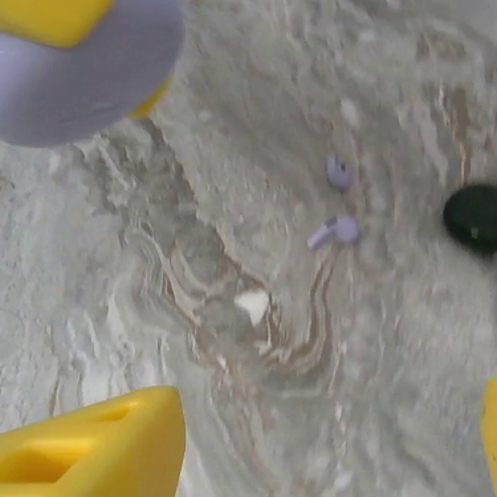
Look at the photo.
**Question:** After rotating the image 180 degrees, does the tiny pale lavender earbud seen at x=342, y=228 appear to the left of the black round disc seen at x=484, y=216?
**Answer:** no

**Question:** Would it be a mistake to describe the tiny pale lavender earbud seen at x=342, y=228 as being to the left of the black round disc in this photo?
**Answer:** no

